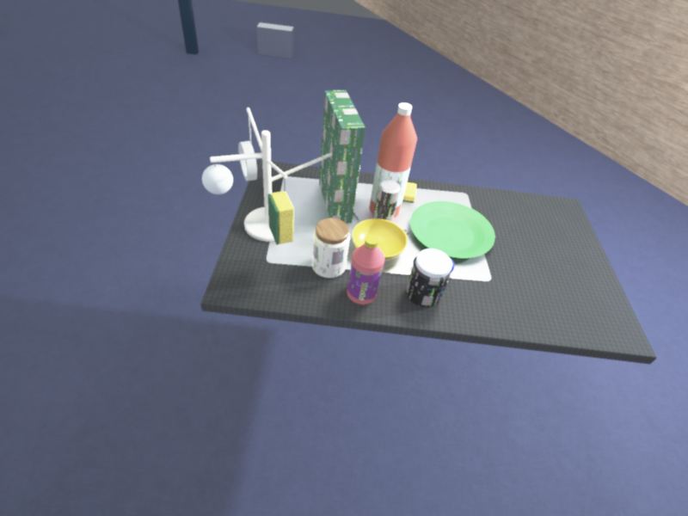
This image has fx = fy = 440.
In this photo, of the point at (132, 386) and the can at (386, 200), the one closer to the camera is the can at (386, 200).
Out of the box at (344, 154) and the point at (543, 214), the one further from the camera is the point at (543, 214).
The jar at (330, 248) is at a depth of 96 centimeters.
